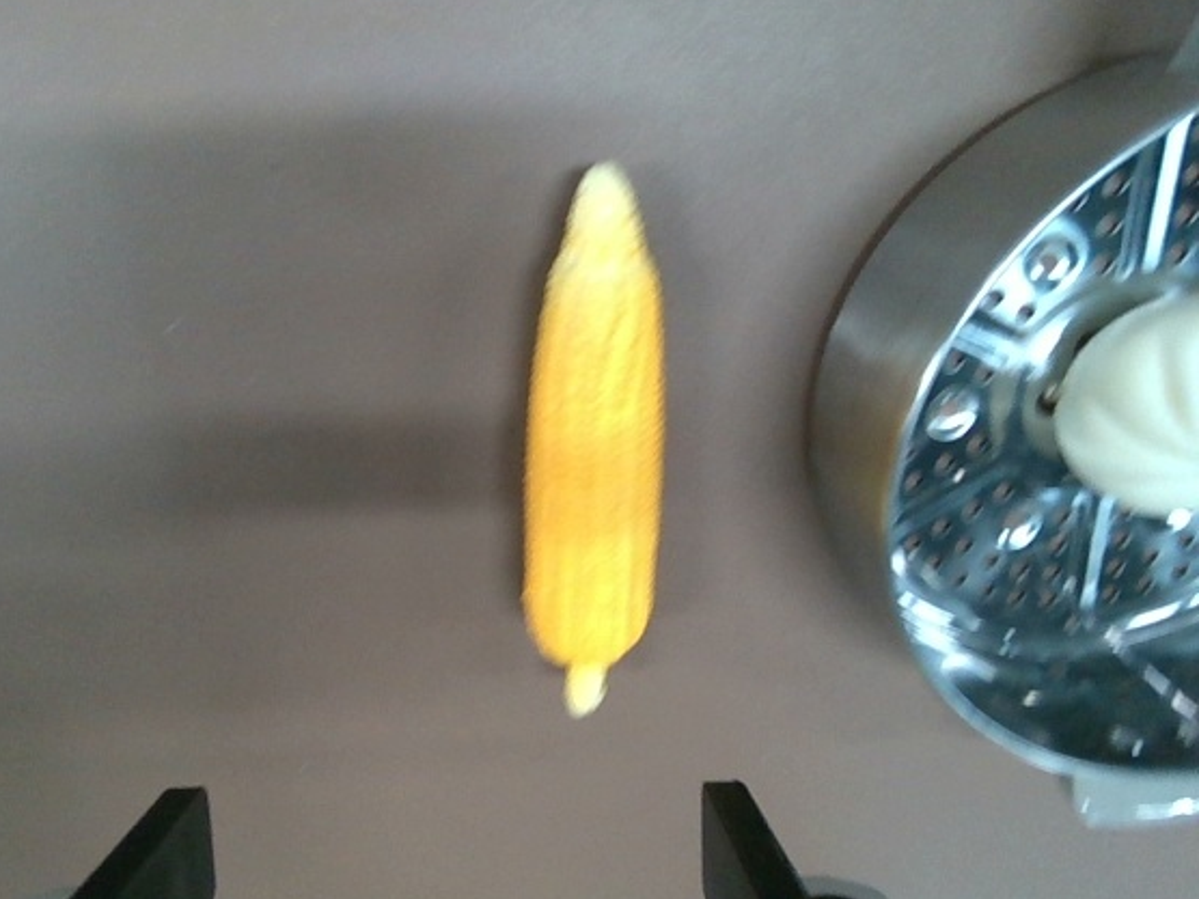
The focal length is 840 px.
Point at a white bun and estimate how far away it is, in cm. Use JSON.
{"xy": [1146, 412], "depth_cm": 28.0}
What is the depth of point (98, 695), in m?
0.38
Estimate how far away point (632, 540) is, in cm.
30.1
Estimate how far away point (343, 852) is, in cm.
42.2
